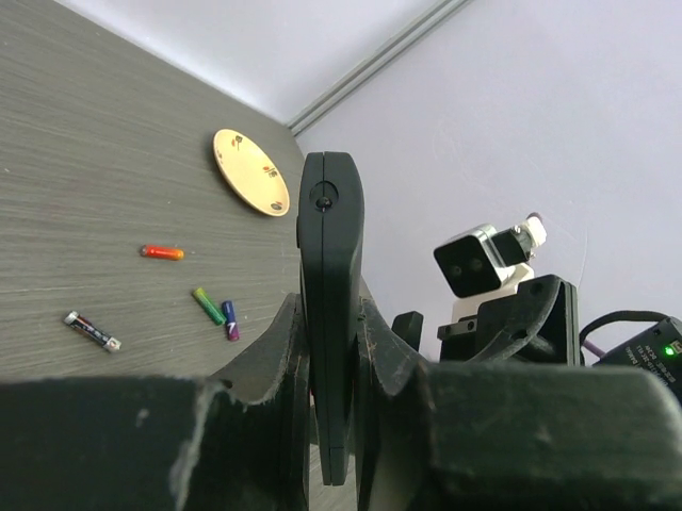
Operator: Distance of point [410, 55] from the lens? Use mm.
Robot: 834mm
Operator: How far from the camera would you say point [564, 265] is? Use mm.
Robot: 702mm
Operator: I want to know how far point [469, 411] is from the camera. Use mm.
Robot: 33mm
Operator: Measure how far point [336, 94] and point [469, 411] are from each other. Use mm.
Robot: 930mm
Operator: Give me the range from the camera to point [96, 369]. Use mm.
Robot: 299mm
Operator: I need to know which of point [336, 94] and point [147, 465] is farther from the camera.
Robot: point [336, 94]
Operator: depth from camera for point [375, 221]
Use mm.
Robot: 847mm
